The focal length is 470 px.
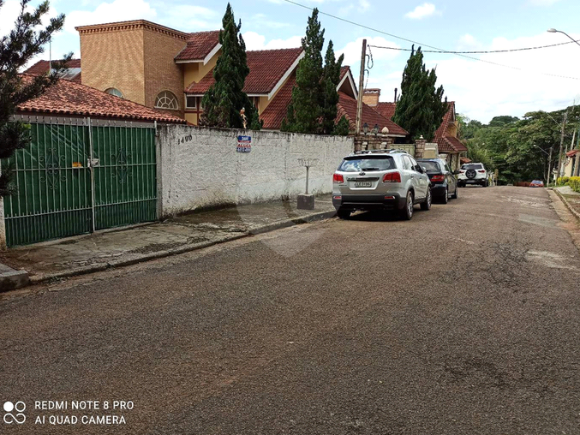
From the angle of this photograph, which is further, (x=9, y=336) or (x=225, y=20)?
(x=225, y=20)

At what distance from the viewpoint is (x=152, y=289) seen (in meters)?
5.77

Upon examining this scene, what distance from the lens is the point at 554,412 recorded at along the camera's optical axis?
10.2 feet

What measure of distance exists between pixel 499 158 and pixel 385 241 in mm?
66138

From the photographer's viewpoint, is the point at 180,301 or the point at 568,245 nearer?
the point at 180,301

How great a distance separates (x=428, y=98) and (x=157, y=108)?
53.9 feet

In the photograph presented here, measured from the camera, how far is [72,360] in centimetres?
374

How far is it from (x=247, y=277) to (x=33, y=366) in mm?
3021

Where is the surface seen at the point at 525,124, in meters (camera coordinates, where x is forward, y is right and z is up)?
(64.73, 32.58, 12.86)

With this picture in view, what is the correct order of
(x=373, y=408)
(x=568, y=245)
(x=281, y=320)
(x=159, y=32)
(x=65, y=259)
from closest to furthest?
(x=373, y=408)
(x=281, y=320)
(x=65, y=259)
(x=568, y=245)
(x=159, y=32)

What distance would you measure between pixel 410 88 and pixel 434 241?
882 inches

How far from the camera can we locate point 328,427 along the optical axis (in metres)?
2.88

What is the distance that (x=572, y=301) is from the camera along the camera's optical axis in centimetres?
546

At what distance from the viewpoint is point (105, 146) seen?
8915 mm

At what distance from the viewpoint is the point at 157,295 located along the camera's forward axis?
5476 millimetres

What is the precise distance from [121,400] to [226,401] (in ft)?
2.34

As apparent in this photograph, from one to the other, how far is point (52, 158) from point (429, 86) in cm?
2578

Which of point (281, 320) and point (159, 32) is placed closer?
point (281, 320)

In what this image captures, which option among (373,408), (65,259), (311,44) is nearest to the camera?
(373,408)

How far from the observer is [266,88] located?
78.6 ft

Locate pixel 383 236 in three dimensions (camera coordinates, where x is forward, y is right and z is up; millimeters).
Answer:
(9264, 1846, -381)

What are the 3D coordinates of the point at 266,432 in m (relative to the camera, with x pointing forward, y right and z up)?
(2.82, -0.14, -1.29)

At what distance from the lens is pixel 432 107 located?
100.0 feet
